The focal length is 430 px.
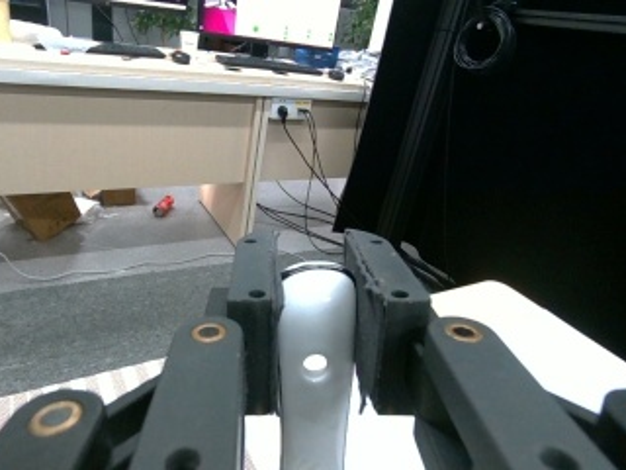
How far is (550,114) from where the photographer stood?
124.6 cm

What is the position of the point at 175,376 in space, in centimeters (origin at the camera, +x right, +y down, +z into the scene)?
(-1.9, 1.9, 5.6)

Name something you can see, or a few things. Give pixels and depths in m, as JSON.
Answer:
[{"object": "white spoon", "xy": [313, 339], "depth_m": 0.079}, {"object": "red can", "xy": [165, 204], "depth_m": 2.047}]

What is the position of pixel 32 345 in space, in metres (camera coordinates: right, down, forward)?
(-0.844, 0.333, 1.196)

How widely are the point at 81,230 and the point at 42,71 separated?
81.7cm

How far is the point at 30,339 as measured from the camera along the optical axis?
47.77 inches

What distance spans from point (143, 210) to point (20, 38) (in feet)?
2.987

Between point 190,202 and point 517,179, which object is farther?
point 190,202

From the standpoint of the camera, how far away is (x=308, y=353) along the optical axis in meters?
0.079

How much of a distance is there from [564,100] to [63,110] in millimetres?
1455

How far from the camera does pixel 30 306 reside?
1335 millimetres

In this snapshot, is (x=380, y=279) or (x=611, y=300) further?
(x=611, y=300)

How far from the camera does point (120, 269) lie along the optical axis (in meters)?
1.606

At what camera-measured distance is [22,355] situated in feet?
3.796

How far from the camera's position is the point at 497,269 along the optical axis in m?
1.451

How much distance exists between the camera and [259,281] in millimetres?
78

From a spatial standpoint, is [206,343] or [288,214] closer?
[206,343]

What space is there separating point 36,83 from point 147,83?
31.8 cm
